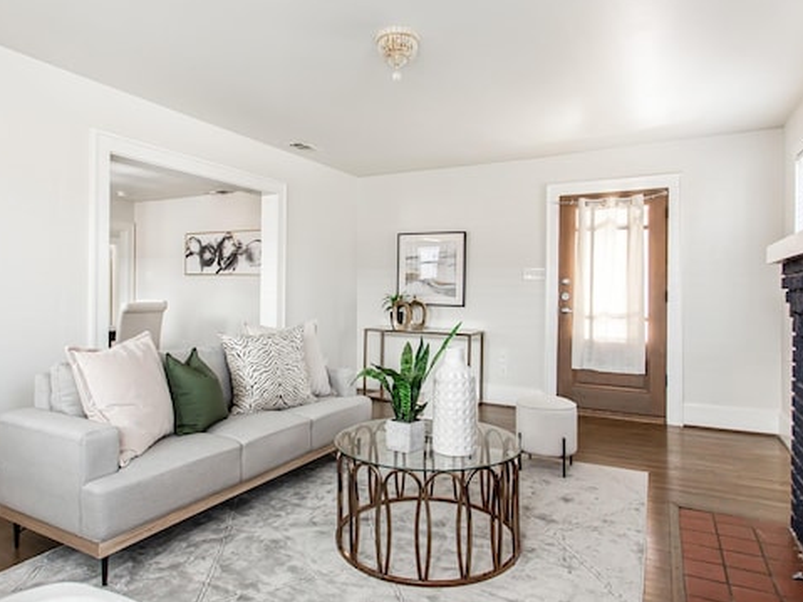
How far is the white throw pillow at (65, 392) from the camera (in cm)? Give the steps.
Opposite edges: (61, 361), (77, 417)
Actual span ≈ 25.5 cm
Span in pixels = √((77 − 61)² + (417 − 361)²) = 58 px
Focal length ≈ 540 px
Distance = focal length × actual span ÷ span in pixels = 540 × 25.5 ÷ 58 = 237.4 cm
